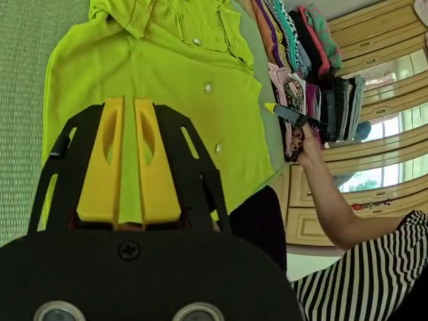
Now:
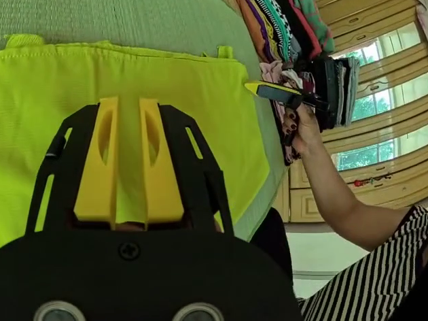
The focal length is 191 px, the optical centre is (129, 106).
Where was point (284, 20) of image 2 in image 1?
[293, 29]
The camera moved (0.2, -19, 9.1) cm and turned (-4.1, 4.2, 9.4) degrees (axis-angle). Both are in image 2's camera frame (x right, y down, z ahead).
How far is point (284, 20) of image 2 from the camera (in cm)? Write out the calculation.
In image 1: (293, 29)
Lens distortion: too large to triangulate
Estimated depth ≈ 68.3 cm
